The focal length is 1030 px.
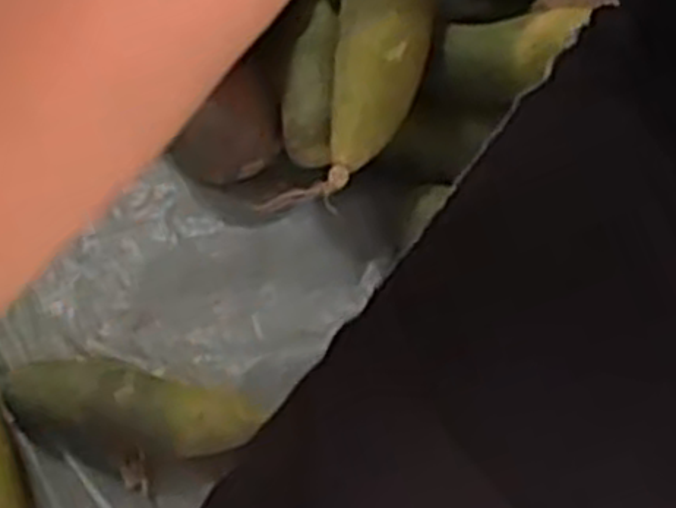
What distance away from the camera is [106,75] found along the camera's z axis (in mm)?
252

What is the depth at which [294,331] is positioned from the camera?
27.78 inches

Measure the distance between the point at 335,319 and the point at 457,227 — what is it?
328mm

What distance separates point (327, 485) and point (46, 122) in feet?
0.469

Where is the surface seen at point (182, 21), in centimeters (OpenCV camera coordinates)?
(-4.0, -6.0, 26.3)

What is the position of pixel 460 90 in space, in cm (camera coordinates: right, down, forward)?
(8.1, -10.9, 68.6)

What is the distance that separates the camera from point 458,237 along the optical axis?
390 millimetres

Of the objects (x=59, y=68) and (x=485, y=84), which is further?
(x=485, y=84)

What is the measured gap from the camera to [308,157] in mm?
692

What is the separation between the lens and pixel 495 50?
0.652 meters

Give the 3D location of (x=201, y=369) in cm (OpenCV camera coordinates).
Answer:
(-9.2, 7.8, 68.8)

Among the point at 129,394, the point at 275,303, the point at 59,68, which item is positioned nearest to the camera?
the point at 59,68

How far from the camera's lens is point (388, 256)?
2.393 ft

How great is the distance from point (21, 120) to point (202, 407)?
422 mm

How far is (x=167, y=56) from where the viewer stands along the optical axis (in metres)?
0.266

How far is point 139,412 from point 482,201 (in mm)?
316

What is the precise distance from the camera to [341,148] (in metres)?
0.660

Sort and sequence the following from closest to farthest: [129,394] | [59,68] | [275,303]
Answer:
[59,68] → [129,394] → [275,303]

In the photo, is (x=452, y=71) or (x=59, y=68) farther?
(x=452, y=71)

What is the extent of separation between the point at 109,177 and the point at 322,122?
41.5cm

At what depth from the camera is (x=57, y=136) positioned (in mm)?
249
